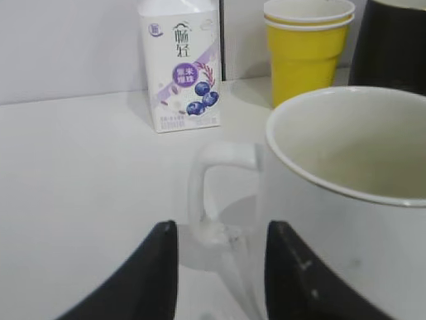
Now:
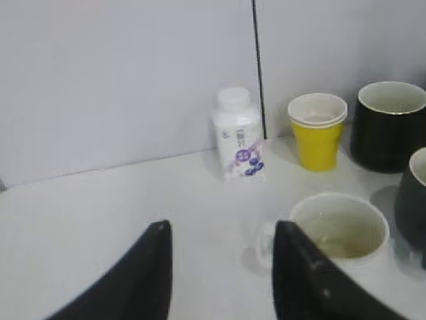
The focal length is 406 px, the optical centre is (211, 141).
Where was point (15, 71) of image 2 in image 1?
out of view
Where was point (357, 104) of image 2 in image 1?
[368, 5]
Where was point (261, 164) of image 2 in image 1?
[215, 95]
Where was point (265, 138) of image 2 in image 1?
[223, 78]
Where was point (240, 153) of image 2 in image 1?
[180, 70]
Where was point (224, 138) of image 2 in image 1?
[154, 38]
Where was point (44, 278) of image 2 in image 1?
out of view
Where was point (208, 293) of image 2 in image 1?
hidden
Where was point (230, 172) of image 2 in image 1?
[163, 106]
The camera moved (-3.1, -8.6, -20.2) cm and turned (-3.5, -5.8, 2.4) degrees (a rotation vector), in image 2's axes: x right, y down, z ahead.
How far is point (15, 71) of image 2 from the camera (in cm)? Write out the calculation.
Same point in image 1: out of view, so can't triangulate
Depth ≈ 50.4 cm
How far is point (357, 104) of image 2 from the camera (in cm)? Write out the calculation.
Same point in image 1: (368, 5)
Lens distortion: small
Without the rotation = (368, 5) rotated by (3.5, 5.8, -2.4) degrees = (415, -38)
Disparity in y = -38 - 104 = -142 px
Pixels from centre = -38 - 141 = -179 px
Depth = (focal length · move down - pixels from centre · move ahead) / disparity = (406 · (-8.6) - (-179) · (-20.2)) / (-142) = (-3491.6 - 3615.8) / (-142) = -7107.4 / (-142) = 50.1 cm
